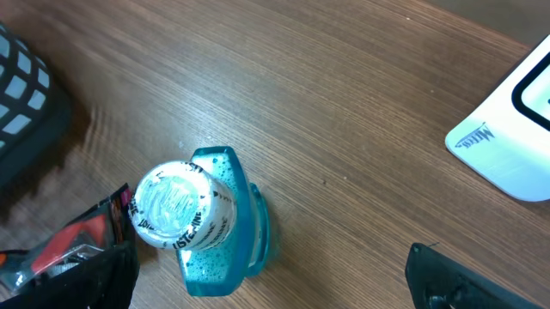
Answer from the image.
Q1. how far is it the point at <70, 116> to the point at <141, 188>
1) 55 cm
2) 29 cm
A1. 2)

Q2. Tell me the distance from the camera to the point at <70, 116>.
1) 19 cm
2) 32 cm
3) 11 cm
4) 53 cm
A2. 2)

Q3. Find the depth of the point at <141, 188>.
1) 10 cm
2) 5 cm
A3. 1)

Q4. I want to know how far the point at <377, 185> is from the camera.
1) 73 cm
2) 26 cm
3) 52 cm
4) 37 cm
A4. 2)

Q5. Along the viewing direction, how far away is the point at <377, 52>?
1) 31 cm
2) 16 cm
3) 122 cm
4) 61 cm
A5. 1)

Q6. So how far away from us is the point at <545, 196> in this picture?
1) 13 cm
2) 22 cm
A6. 2)

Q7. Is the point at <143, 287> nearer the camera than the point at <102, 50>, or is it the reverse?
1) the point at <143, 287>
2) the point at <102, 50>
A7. 1)

